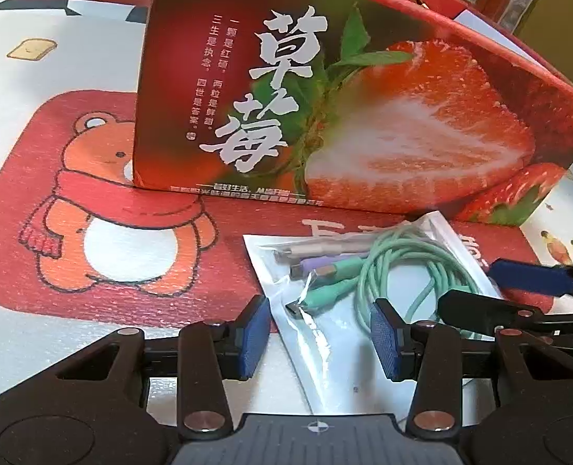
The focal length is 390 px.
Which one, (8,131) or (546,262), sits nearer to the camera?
(8,131)

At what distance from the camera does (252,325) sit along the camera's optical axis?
0.375 ft

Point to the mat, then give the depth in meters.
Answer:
(12, 175), 0.170 meters

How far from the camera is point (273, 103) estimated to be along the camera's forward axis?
0.164 meters

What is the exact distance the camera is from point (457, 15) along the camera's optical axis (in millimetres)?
336

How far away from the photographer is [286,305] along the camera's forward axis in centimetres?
16.8

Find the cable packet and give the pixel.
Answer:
[367,278]

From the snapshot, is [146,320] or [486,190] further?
[486,190]

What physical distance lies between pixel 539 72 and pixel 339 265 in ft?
0.495

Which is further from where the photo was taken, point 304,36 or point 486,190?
point 486,190

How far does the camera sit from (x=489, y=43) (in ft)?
0.496

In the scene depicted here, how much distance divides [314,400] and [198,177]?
0.117 meters

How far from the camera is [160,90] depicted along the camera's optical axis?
151 mm

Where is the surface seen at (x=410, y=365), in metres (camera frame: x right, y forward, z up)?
(0.033, 0.100, -0.037)

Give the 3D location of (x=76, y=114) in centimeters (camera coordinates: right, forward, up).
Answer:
(-13.6, 21.5, 7.2)

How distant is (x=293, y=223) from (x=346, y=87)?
0.254ft

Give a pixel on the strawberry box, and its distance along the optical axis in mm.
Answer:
(353, 111), 173 mm

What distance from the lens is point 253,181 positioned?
197mm

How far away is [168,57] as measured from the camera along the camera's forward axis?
0.459 feet

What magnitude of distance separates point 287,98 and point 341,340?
10.9cm
